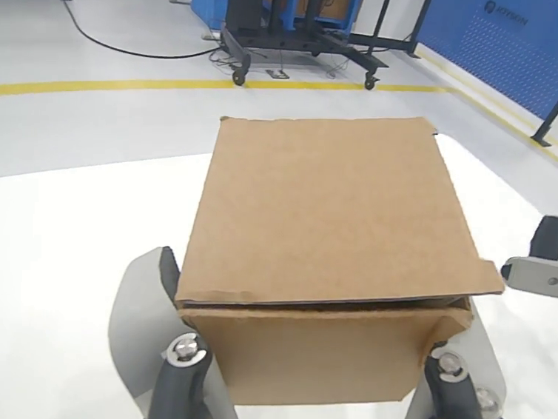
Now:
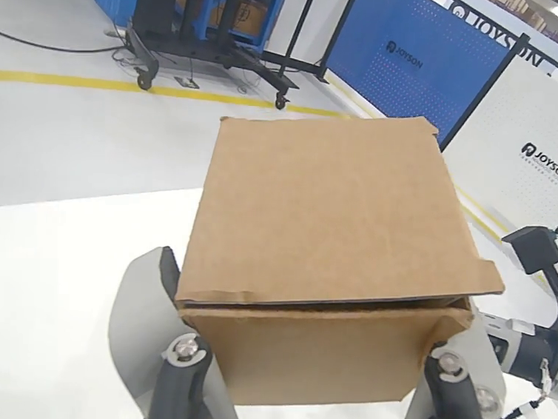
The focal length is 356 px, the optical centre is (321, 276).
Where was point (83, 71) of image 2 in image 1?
[185, 74]
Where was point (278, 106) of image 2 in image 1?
[367, 86]
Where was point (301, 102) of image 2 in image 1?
[391, 80]
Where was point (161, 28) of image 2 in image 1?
[252, 24]
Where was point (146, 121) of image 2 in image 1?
[241, 114]
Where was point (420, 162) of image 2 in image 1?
moved
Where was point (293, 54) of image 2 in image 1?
[381, 32]
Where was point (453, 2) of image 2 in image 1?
out of view
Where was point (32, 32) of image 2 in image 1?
[139, 44]
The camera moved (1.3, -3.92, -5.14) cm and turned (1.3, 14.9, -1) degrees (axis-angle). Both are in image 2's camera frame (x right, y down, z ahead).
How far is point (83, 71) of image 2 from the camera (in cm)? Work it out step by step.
In image 1: (185, 74)
Lens distortion: too large to triangulate
Estimated depth ≈ 163.7 cm
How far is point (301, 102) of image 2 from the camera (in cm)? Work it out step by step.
In image 1: (391, 80)
Lens distortion: small
Corrected for the turn = (391, 80) rotated by (-1.3, -14.9, 1) degrees = (300, 94)
Parallax in y = 94 − 102 = -8 px, too small to triangulate
Estimated depth ≈ 271.0 cm
